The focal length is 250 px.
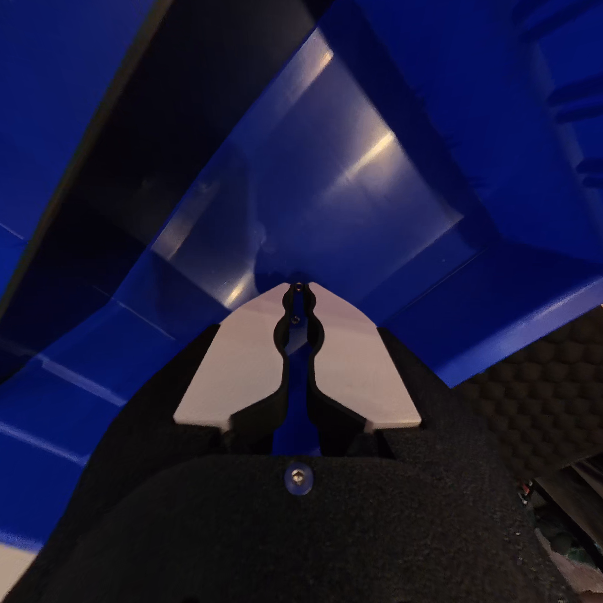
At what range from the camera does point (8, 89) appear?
0.346ft

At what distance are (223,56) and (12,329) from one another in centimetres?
9.5

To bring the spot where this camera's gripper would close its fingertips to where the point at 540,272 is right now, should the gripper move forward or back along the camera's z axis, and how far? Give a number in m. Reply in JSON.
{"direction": "back", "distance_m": 0.033}

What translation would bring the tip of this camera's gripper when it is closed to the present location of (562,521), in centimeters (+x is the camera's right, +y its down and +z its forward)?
(151.7, 128.8, 132.6)

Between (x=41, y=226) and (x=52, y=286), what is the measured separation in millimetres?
29

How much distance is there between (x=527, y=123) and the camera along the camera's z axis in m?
0.08

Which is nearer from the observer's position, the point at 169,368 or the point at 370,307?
the point at 169,368

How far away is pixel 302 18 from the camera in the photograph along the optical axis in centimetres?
8.8

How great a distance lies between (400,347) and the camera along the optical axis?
8.7cm

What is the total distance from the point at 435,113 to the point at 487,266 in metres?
0.08

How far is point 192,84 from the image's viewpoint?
0.06 m

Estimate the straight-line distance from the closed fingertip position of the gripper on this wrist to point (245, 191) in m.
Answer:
0.06

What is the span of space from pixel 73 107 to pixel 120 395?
13.0 cm

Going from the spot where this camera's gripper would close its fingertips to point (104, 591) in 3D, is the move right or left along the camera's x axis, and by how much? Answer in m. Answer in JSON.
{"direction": "left", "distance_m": 0.028}

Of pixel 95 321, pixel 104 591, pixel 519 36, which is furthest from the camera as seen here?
pixel 95 321

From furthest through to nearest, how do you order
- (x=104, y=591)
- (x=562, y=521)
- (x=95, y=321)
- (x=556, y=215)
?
(x=562, y=521), (x=95, y=321), (x=556, y=215), (x=104, y=591)

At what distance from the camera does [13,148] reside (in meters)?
0.12

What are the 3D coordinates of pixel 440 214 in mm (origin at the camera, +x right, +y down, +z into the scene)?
(72, -45, 131)

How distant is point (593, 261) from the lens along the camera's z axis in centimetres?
9.7

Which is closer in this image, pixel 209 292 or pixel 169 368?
pixel 169 368

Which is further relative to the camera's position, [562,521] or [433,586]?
[562,521]

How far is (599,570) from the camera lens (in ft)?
4.36

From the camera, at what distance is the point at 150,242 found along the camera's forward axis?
134 mm

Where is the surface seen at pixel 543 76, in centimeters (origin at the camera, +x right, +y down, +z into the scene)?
(6.3, -5.8, 6.5)

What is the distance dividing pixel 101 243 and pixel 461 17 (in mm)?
124

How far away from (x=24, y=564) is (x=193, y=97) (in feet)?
2.16

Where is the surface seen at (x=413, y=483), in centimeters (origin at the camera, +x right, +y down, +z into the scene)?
(2.2, 3.5, 4.9)
